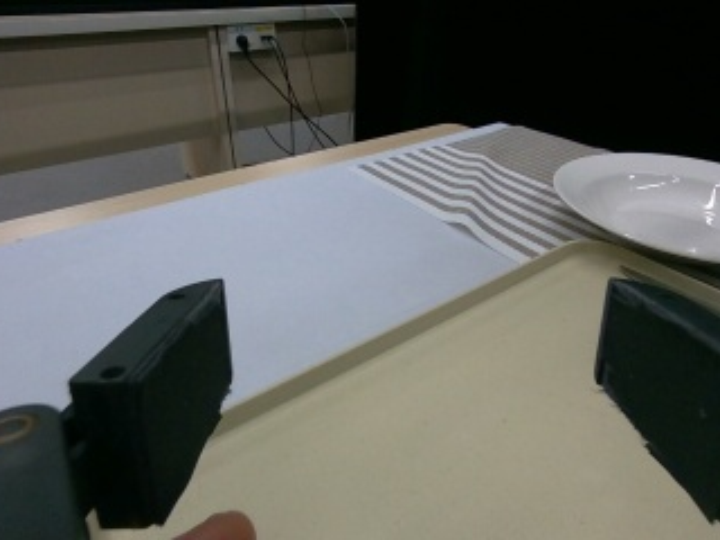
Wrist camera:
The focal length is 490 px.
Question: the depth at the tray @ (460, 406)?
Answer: roughly 25.7cm

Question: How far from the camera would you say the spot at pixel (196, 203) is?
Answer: roughly 47.6cm

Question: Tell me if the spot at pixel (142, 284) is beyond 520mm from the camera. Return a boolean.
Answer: false

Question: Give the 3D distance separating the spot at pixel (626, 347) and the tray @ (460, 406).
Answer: roughly 17.8cm

